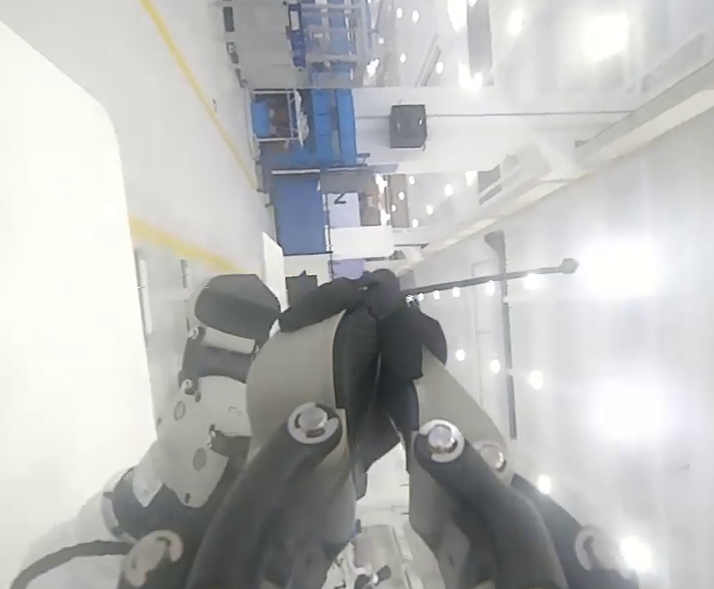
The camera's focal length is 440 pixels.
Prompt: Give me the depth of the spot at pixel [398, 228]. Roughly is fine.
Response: I'd say 707 cm.

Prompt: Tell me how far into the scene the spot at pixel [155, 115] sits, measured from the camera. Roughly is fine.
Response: About 286 cm from the camera.

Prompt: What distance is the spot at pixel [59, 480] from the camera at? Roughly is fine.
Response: Around 49 cm.

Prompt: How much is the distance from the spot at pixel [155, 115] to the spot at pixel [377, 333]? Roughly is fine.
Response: Approximately 318 cm.

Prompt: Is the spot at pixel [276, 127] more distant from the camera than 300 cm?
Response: yes

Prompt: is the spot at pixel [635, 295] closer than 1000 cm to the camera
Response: yes

